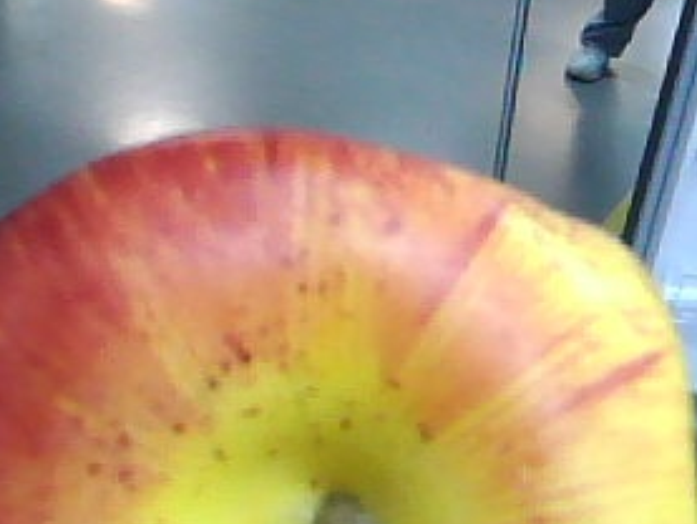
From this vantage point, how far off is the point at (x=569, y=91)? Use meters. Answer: around 3.73 m
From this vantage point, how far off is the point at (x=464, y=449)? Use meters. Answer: around 0.09 m
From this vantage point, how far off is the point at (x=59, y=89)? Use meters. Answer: around 3.30 m
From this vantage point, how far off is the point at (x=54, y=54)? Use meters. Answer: around 3.51 m
